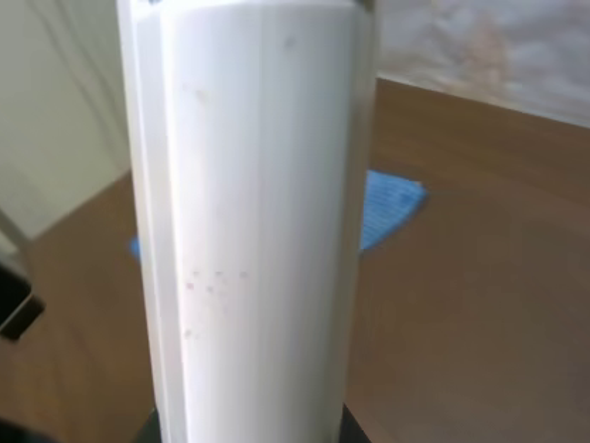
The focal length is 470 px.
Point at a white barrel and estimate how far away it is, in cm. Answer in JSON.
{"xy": [248, 70], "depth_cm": 4.6}
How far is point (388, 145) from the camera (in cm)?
63.0
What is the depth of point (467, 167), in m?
0.55
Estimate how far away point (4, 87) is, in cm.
135.5
